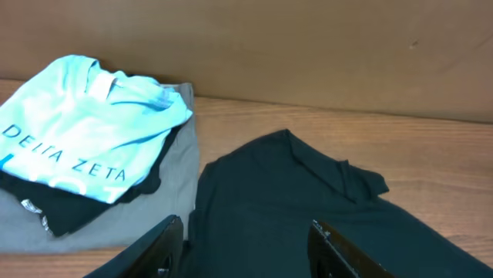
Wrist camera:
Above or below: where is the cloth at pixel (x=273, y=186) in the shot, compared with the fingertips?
Above.

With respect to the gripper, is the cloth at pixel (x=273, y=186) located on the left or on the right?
Right.

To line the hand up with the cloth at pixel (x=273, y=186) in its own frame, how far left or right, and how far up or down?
Right 0.046 metres, down 0.201 metres.

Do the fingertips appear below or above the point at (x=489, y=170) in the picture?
Below.

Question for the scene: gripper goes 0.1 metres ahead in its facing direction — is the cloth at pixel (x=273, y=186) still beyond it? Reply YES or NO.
YES.

